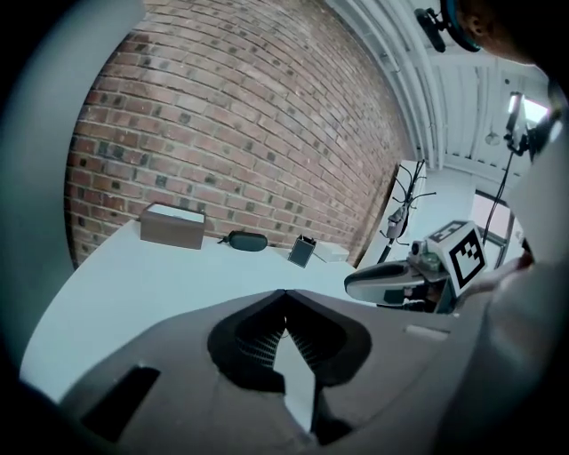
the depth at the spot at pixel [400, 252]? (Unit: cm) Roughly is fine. I'd say 121 centimetres.
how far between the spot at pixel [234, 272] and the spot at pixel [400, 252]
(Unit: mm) I'd say 1667 millimetres.
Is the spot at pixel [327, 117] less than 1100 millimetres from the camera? Yes.
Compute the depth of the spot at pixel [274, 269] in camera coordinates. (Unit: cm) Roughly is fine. Somewhere near 49 centimetres.
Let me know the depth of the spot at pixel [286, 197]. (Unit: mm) The camera is 650 millimetres from the spot at pixel [286, 197].
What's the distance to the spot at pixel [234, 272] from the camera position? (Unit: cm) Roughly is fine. About 38 centimetres.
